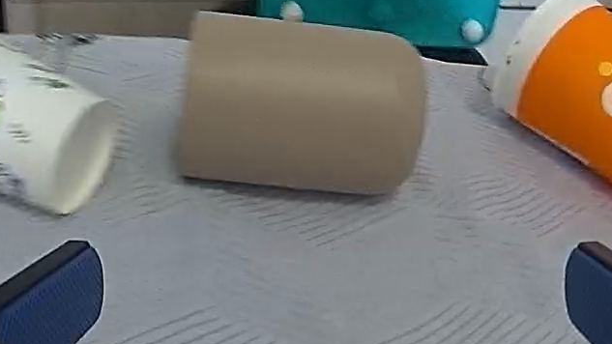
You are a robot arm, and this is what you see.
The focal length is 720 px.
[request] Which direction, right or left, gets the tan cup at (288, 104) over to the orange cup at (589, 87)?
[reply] Right.
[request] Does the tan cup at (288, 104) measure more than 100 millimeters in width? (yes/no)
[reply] No.
